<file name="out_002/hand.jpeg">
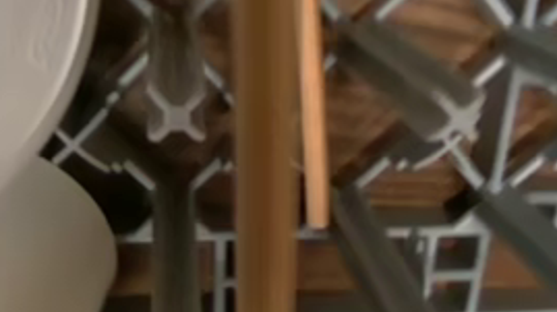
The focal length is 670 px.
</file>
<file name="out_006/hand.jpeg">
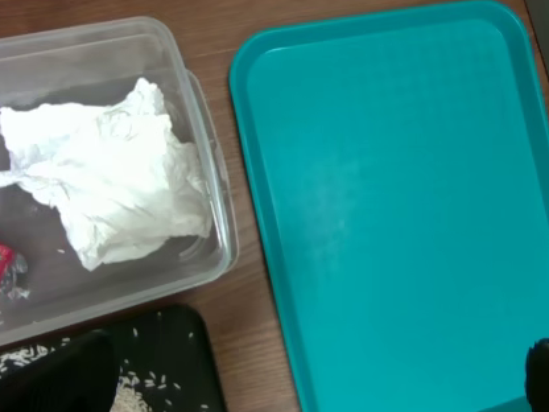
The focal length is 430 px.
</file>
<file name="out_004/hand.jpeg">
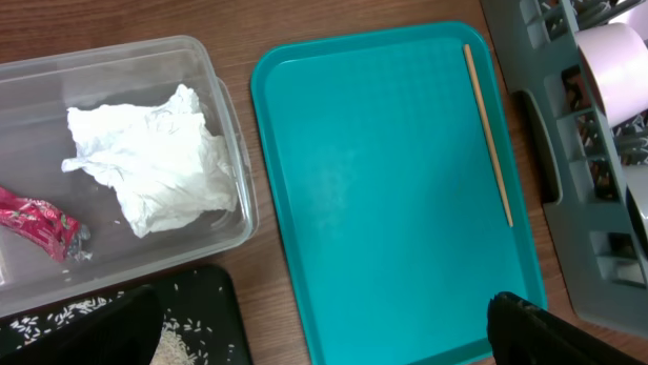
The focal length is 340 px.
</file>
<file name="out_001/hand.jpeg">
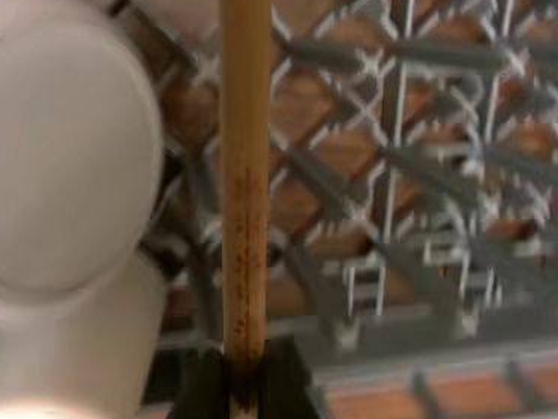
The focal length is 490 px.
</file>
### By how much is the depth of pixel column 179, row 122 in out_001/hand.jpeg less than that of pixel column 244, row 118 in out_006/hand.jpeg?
6.4 inches

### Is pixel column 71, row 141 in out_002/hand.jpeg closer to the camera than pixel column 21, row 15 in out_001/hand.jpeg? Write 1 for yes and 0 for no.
0

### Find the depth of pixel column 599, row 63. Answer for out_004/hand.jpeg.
13.5 inches

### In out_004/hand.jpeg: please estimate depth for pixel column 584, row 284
16.5 inches

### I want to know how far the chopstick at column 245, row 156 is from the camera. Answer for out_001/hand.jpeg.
3.3 inches

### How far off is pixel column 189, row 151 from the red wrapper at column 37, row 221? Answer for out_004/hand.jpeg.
6.0 inches

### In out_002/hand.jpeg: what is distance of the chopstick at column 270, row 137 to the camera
3.0 inches

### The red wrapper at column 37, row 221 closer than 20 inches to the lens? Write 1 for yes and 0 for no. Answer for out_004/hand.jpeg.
1

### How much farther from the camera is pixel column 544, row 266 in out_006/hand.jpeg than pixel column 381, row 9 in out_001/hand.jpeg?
7.1 inches

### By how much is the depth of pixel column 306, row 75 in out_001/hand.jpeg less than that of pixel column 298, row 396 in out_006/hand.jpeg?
5.5 inches

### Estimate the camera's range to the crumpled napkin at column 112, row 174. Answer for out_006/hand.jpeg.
14.1 inches

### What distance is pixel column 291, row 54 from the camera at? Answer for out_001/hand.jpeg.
8.8 inches

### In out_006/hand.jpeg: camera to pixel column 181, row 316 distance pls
15.2 inches

